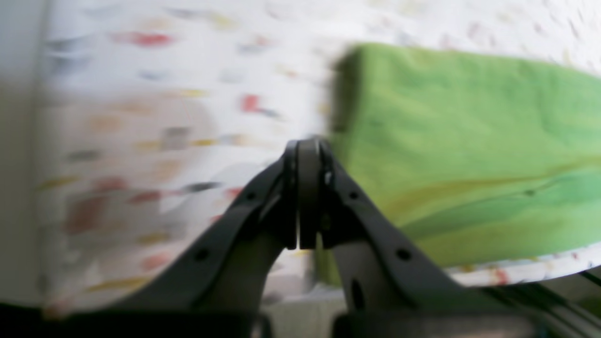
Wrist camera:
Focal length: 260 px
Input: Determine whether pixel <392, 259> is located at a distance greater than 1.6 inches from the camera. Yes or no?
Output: Yes
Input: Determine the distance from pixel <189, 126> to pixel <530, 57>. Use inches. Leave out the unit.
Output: 10.1
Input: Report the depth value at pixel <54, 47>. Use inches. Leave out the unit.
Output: 5.3
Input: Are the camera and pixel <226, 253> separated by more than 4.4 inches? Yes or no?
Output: No
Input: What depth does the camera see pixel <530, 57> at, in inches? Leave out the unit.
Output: 7.7
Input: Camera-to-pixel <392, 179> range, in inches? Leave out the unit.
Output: 7.4
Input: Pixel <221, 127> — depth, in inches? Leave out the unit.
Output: 6.3
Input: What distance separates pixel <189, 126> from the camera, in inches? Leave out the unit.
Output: 6.2
